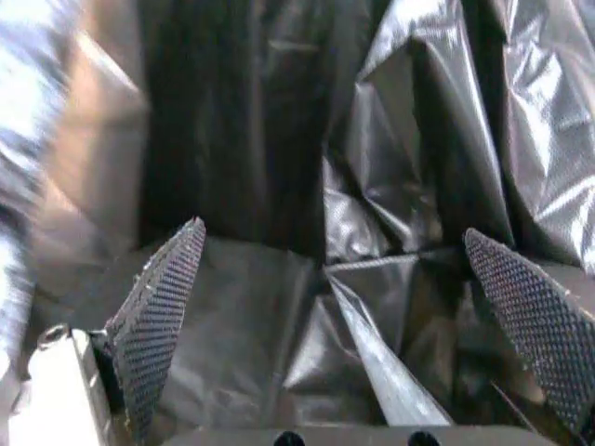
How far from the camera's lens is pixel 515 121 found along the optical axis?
5.01 inches
